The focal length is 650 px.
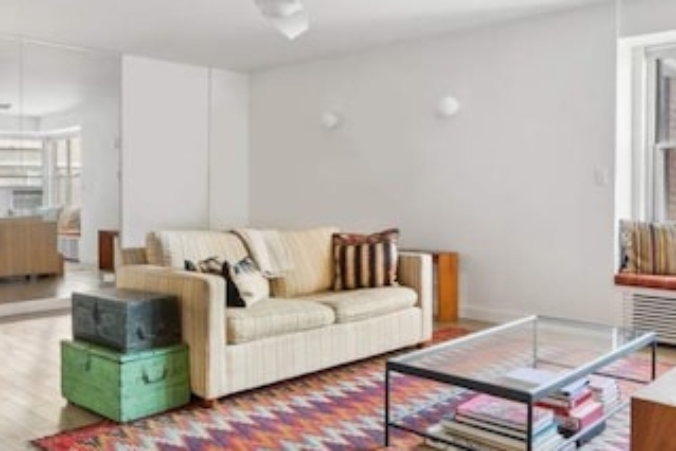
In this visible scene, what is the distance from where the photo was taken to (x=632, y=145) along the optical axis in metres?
5.15

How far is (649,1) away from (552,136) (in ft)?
3.59

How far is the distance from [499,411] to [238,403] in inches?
48.8

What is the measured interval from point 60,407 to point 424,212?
3660 mm

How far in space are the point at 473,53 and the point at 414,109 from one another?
69cm

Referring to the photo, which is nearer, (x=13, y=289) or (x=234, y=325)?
(x=234, y=325)

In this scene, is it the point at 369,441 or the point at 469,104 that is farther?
the point at 469,104

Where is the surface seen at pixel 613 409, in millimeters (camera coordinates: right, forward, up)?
(1161, 3001, -790)

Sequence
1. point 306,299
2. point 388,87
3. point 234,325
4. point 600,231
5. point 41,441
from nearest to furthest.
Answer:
point 41,441 → point 234,325 → point 306,299 → point 600,231 → point 388,87

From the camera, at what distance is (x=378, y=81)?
6105 mm

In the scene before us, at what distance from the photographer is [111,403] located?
9.30 feet

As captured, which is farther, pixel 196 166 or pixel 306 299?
pixel 196 166

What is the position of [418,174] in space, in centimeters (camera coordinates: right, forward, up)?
(68, 588, 45)

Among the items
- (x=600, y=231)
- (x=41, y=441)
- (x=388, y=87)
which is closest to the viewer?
(x=41, y=441)

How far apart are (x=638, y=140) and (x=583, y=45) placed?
828 millimetres

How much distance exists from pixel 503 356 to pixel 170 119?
183 inches

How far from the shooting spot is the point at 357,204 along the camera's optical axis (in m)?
6.30

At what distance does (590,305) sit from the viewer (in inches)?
198

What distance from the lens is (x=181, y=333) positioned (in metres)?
3.08

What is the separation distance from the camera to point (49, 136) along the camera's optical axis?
18.1 feet

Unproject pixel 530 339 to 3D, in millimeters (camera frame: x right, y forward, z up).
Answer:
(919, 3349, -557)

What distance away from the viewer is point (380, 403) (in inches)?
128

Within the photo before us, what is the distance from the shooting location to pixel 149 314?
9.64 feet
